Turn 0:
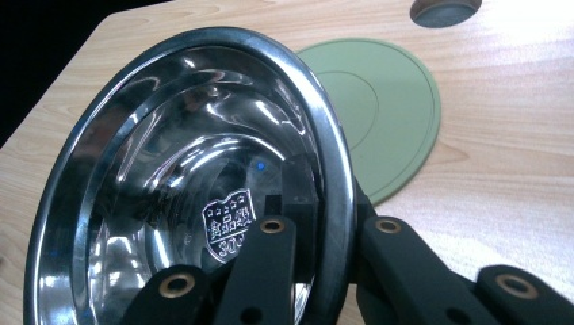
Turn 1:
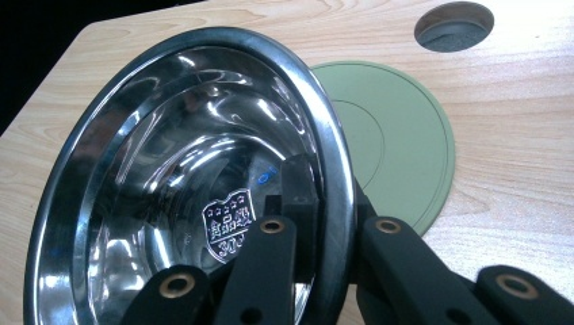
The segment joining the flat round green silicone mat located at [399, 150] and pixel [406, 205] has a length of 34mm.
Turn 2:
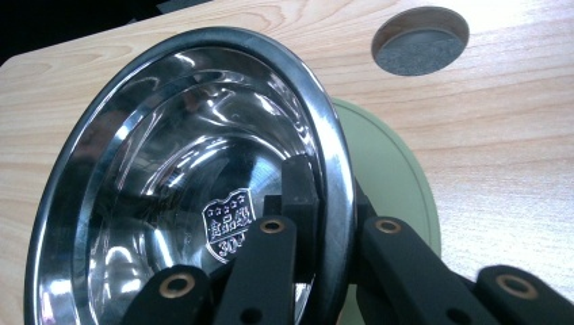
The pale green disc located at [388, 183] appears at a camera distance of 134mm.
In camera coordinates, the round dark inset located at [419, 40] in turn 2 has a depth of 177mm.
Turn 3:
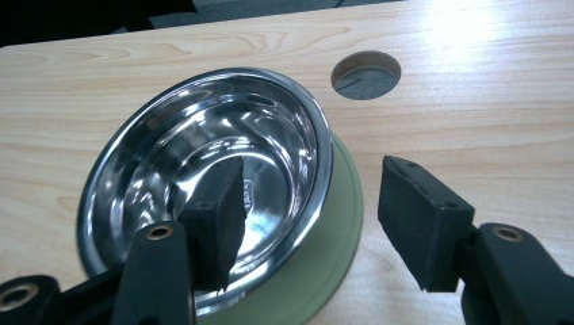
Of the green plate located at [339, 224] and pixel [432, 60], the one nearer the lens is the green plate located at [339, 224].
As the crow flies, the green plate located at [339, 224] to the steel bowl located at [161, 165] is 114mm.
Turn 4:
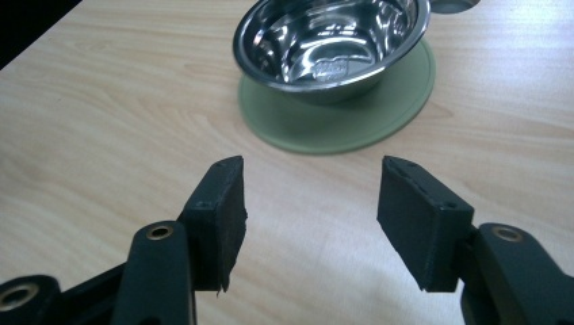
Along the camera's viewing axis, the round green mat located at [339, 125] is 213mm out.
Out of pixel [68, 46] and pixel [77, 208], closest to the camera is pixel [77, 208].
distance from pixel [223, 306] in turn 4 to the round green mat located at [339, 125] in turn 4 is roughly 140mm
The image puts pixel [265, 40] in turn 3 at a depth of 267mm.
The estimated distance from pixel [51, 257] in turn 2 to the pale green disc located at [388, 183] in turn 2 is 172mm.
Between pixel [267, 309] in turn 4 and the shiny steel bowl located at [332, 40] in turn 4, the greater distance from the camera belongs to the shiny steel bowl located at [332, 40] in turn 4.
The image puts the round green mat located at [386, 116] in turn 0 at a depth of 198mm.
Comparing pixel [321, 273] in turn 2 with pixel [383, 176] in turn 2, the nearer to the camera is pixel [321, 273] in turn 2.
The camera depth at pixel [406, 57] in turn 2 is 171mm.
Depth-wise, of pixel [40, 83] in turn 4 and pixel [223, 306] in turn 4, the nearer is pixel [223, 306] in turn 4.
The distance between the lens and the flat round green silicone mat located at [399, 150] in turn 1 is 177mm.
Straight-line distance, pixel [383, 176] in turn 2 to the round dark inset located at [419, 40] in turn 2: 97mm.
